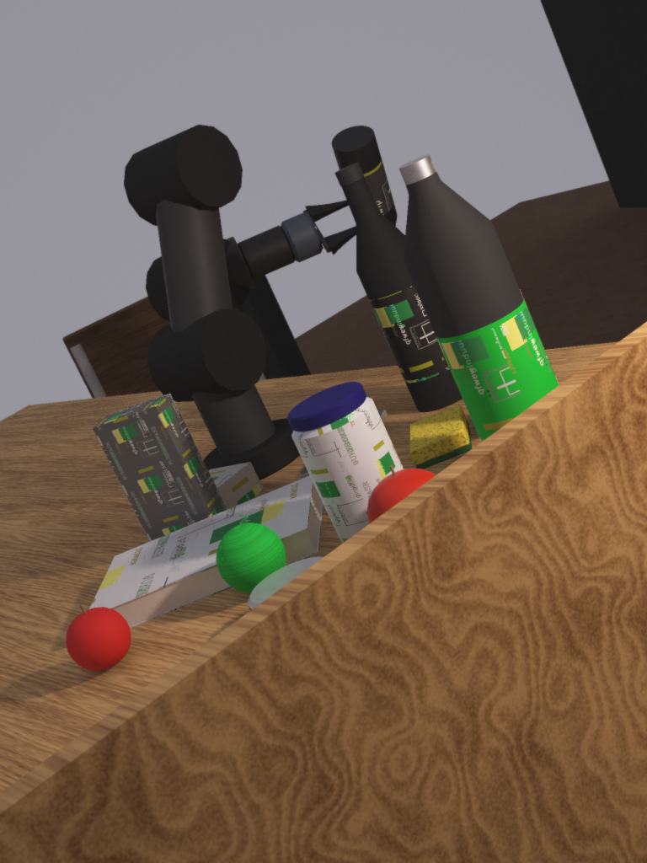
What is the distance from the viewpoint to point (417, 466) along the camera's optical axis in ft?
4.678

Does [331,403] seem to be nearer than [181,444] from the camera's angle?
Yes

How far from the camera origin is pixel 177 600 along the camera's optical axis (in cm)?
135.0

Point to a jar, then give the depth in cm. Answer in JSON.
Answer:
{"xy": [344, 452], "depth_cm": 125.1}

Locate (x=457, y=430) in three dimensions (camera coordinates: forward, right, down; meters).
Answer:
(1.416, 0.140, -0.001)

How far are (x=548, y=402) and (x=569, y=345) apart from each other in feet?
12.485

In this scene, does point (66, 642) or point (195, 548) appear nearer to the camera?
point (66, 642)

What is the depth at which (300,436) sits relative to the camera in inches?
49.83

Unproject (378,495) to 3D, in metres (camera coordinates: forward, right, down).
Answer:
(1.197, 0.049, 0.056)

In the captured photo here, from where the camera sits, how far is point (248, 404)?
5.456 feet

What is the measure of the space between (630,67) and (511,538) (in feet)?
16.943

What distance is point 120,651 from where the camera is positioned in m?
1.266

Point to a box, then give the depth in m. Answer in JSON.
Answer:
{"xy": [158, 466], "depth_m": 1.499}

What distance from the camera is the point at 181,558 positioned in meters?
1.405

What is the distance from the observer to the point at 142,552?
1484 millimetres

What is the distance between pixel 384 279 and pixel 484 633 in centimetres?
84.8

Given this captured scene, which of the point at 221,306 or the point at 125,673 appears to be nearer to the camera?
the point at 125,673

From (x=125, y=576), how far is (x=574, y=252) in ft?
15.288

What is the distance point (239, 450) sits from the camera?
1670 millimetres
